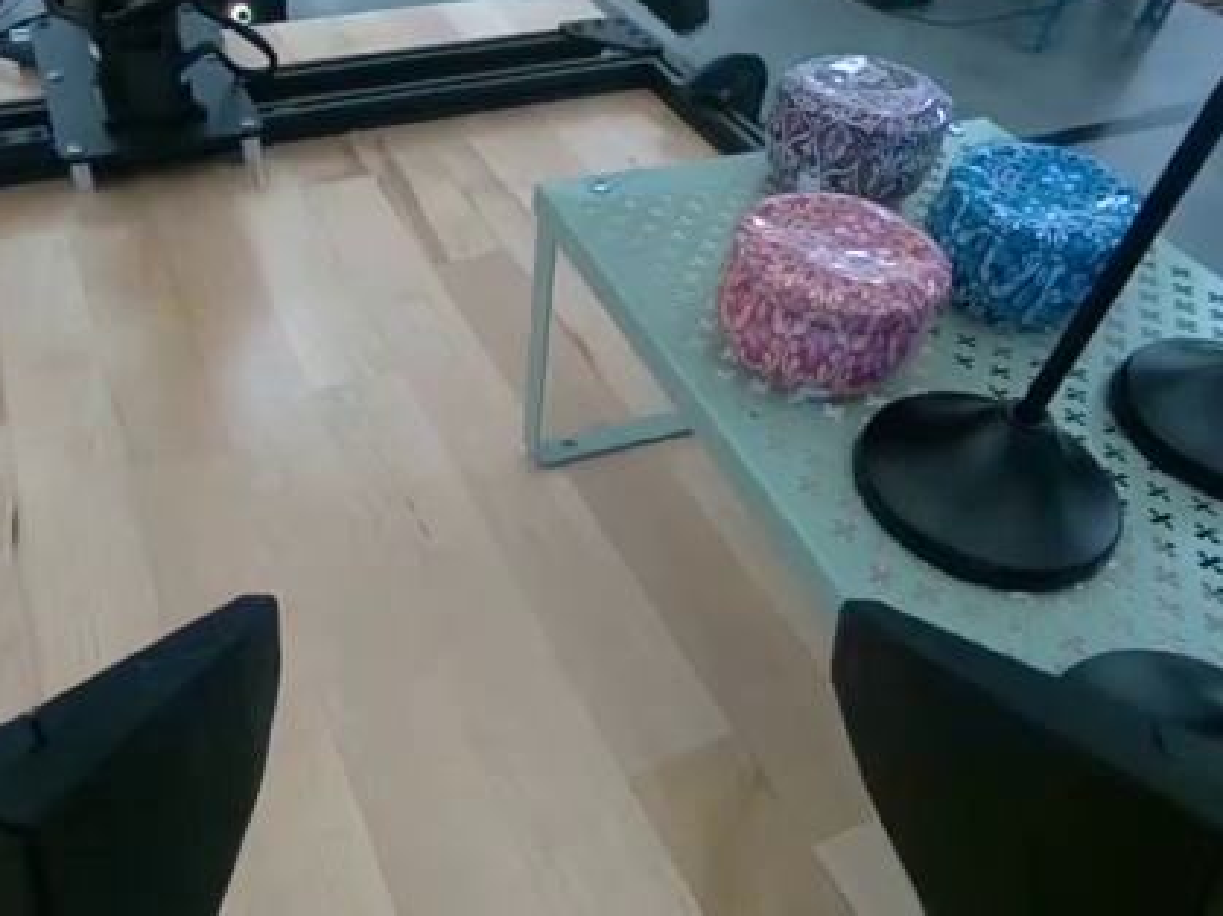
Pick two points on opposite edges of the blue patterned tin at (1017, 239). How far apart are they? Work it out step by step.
Real span ≈ 6.2 cm
Edge pixels: (979, 317), (1062, 150)
Span in the image = √((1062 - 979)² + (317 - 150)²) = 186 px
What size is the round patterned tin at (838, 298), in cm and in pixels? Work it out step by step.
Real span ≈ 5.5 cm
Edge pixels: (728, 267), (925, 323)
Span in the image = √((925 - 728)² + (323 - 267)²) = 205 px
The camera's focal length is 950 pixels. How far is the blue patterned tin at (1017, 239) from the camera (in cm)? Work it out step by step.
Depth = focal length · real span / span in the image = 950 · 6.2 / 186 = 31.7 cm
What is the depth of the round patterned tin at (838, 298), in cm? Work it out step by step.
Depth = focal length · real span / span in the image = 950 · 5.5 / 205 = 25.5 cm
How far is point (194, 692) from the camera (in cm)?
8.2
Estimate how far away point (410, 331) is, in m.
0.509
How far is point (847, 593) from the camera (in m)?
0.236
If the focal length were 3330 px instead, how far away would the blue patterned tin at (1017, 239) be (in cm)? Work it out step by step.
Depth = focal length · real span / span in the image = 3330 · 6.2 / 186 = 111.0 cm
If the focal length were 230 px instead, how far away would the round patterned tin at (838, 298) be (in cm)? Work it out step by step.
Depth = focal length · real span / span in the image = 230 · 5.5 / 205 = 6.2 cm
